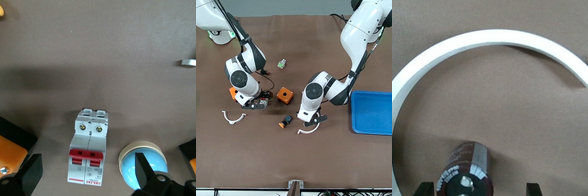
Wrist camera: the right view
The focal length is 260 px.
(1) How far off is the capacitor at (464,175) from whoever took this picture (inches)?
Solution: 5.2
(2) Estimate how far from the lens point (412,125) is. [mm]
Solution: 176
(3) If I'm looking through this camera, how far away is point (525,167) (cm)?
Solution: 18.0
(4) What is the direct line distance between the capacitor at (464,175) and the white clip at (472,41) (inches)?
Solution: 2.9
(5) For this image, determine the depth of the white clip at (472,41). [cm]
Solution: 15.0
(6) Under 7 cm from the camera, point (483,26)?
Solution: No.
